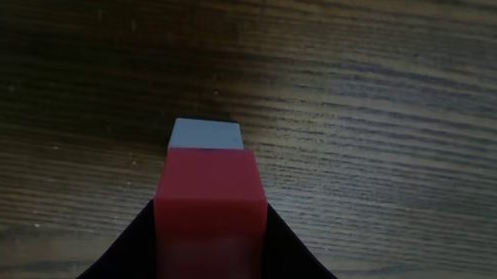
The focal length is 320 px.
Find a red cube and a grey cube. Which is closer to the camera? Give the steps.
Red cube: at (211, 197), depth ≈ 7.3 cm
Grey cube: at (207, 134), depth ≈ 11.7 cm
Comparison: 7.3 < 11.7
Answer: red cube
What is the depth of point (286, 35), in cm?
12.2
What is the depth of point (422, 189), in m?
0.140
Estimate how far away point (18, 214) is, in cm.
14.5
